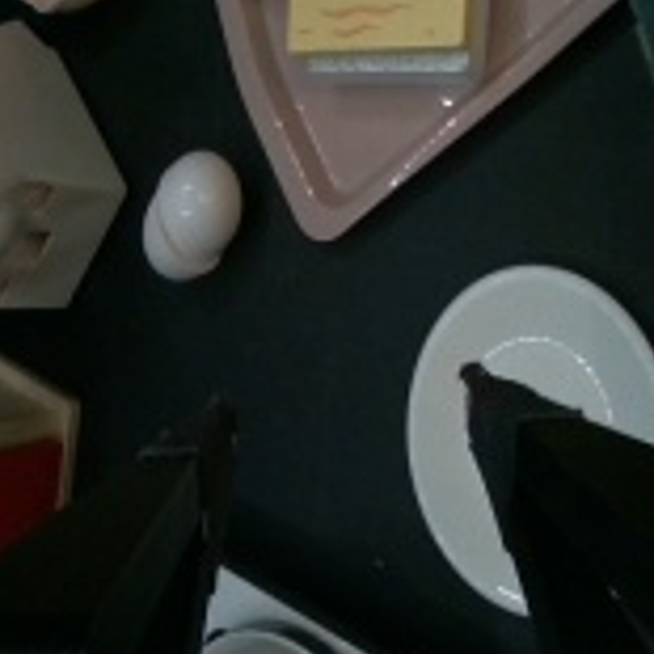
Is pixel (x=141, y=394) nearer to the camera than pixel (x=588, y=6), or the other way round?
Pixel (x=588, y=6).
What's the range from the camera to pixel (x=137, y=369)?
Around 37.5 cm.
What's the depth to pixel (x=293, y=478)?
Around 32.0 cm.
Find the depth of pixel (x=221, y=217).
Around 30.3 cm.
